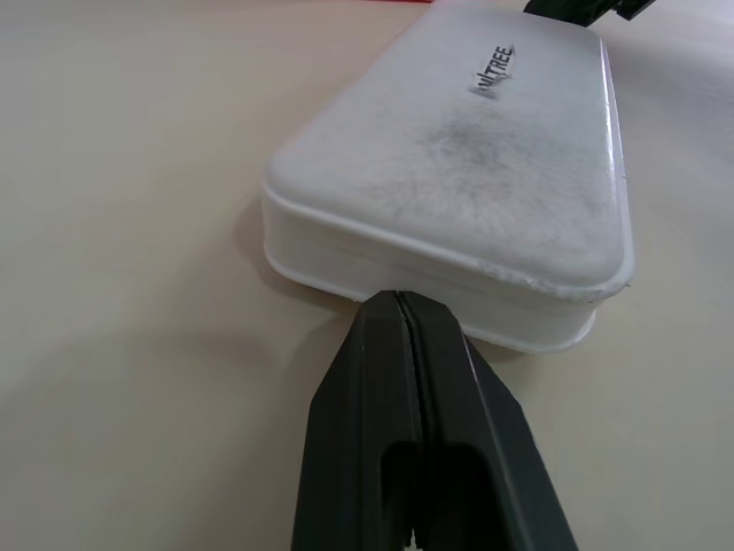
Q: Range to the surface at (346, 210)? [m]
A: 0.090 meters
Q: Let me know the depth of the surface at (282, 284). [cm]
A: 11.4 centimeters
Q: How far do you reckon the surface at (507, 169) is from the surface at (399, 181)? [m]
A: 0.028 meters
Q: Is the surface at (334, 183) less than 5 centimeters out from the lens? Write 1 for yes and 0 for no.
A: 0
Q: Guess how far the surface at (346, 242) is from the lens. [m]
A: 0.093 meters
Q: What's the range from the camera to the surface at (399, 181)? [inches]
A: 3.8 inches
